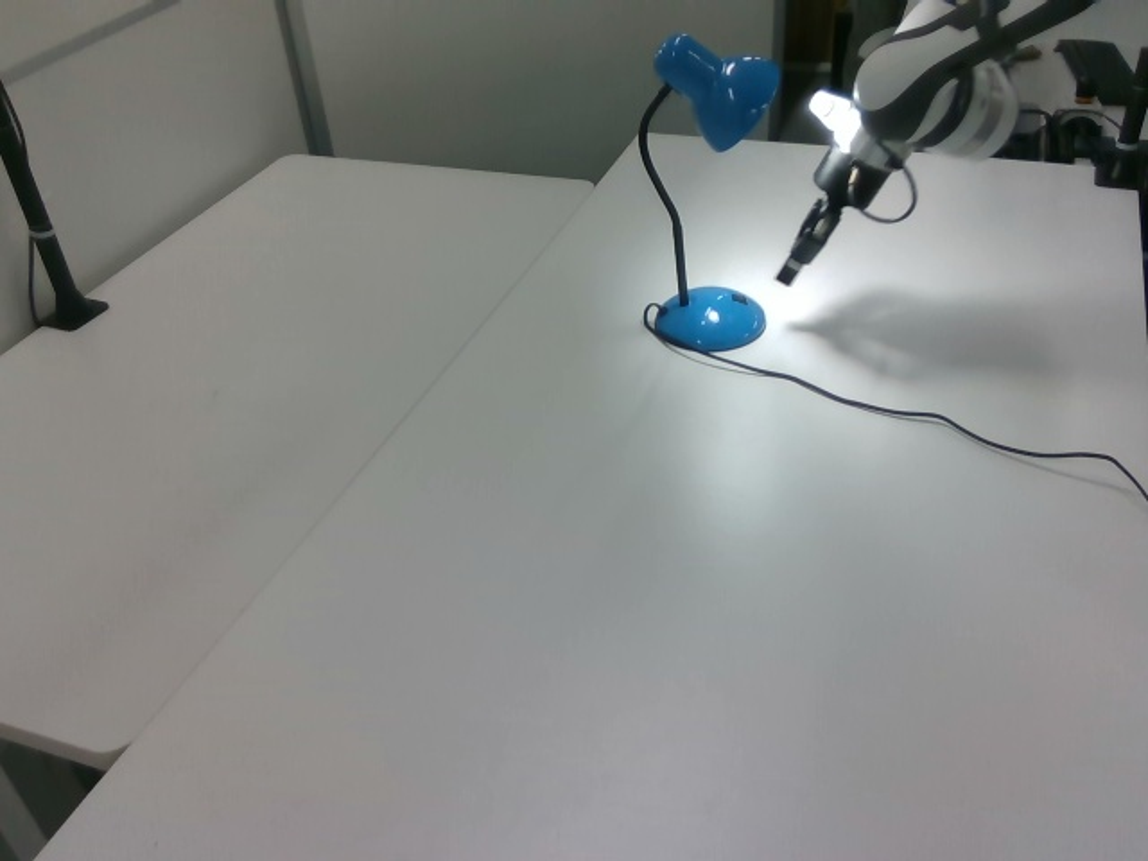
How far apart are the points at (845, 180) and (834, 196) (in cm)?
2.2
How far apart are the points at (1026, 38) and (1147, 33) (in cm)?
9.6
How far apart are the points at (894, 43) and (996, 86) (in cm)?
11.8
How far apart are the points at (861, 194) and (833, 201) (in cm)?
3.2
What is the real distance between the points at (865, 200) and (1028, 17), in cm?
31.2
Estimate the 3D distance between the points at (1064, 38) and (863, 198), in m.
0.310
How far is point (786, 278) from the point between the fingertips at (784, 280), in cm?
1.5
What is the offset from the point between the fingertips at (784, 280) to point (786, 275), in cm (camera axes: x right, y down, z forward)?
-0.1, -0.4, -1.8
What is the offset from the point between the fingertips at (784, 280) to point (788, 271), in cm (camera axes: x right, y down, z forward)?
0.0, -0.8, -2.1
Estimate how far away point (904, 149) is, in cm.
120.5
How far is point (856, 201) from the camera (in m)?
1.242
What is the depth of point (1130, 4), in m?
0.919
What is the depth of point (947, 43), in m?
1.012
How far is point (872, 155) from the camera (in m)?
1.203
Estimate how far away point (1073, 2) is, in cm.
93.1
